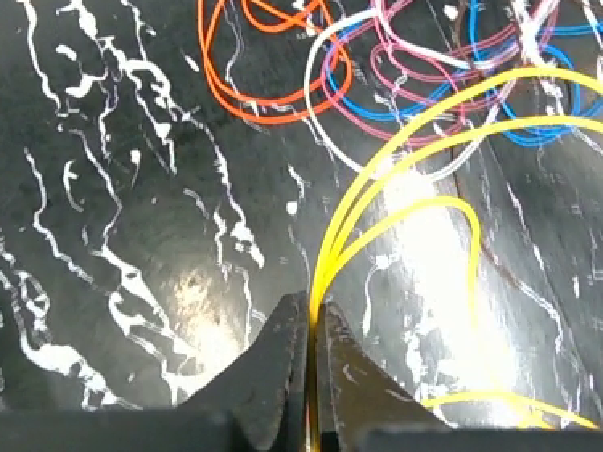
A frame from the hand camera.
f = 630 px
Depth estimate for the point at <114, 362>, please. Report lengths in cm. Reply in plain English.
The point at <114, 362> sits 35.5 cm from the camera.
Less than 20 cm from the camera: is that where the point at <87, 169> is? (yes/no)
No
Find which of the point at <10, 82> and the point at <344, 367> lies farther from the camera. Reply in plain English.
In terms of distance to the camera, between the point at <10, 82> and the point at <344, 367> the larger belongs to the point at <10, 82>.
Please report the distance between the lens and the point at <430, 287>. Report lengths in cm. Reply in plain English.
Seen from the camera, the point at <430, 287> lies at a depth of 34.5 cm.
